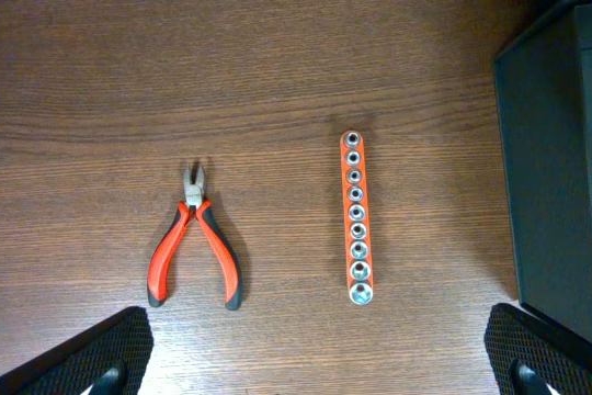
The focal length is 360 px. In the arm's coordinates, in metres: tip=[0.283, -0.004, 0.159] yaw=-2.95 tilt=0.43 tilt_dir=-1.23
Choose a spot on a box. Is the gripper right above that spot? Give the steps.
Box: at (589, 284)
Spot straight below the gripper: (335, 237)
Gap right in the image ≈ 0.136 m
Gap up in the image ≈ -0.013 m
Image right, in the arm's axes = (cos(yaw), sin(yaw)) = (cos(-2.95), sin(-2.95)) = (-0.982, -0.190)
Image up, in the arm's axes = (-sin(yaw), cos(yaw)) = (0.190, -0.982)
Move = gap right * image right + gap up * image up = 0.136 * (-0.982, -0.190) + (-0.013) * (0.190, -0.982) = (-0.136, -0.013) m
Goal = tip + move = (0.283, -0.004) + (-0.136, -0.013) = (0.147, -0.017) m
Length of the move = sqrt((-0.136)^2 + (-0.013)^2) = 0.137 m
Lined up (within 0.02 m)? 0.137 >= 0.02, so no
